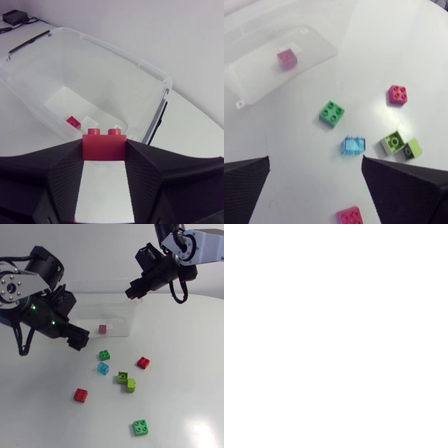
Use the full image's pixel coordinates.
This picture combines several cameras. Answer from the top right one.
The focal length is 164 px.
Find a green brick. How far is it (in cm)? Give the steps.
Location: (332, 112)
Edge pixels: (324, 122), (337, 105)
Apparent span = √((337 - 324)² + (122 - 105)²) = 21 px
True span ≈ 3.7 cm
Depth = focal length × true span / apparent span = 164 × 3.7 / 21 = 28.9 cm
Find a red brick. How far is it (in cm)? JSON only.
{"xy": [348, 217], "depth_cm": 20.8}
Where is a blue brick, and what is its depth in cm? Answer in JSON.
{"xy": [354, 145], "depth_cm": 23.9}
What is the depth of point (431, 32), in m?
0.401
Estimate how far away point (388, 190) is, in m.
0.071
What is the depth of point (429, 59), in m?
0.349
